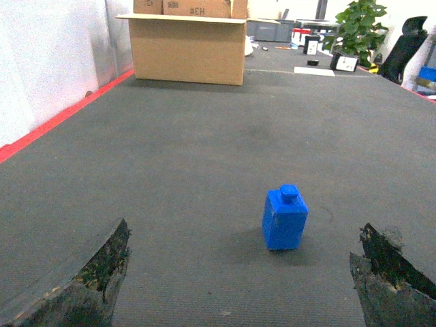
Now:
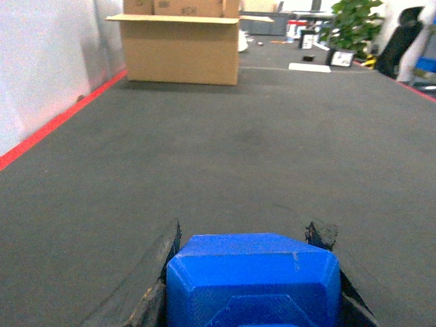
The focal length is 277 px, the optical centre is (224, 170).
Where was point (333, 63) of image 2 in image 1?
[337, 67]
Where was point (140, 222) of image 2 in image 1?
[148, 206]
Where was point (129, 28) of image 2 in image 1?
[137, 27]
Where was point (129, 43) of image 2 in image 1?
[137, 41]
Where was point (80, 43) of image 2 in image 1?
[90, 41]
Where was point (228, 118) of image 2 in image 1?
[234, 114]
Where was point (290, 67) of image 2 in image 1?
[295, 71]
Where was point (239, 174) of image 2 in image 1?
[245, 165]
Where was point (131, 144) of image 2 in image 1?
[139, 135]
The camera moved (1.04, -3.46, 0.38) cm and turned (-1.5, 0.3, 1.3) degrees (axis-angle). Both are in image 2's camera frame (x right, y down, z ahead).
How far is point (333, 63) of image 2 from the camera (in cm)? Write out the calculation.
Same point in image 1: (337, 67)
Lens distortion: small
Without the rotation = (337, 67) rotated by (1.5, -0.3, -1.3) degrees = (334, 56)
Shift in y = 56 − 63 = -7 px, too small to triangulate
Depth by eye ≈ 157.7 cm
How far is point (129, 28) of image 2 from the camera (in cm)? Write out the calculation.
Same point in image 1: (137, 27)
Lens distortion: small
Without the rotation = (137, 27) rotated by (1.5, -0.3, -1.3) degrees = (131, 20)
Shift in y = 20 − 28 = -8 px, too small to triangulate
Depth by eye ≈ 104.6 cm
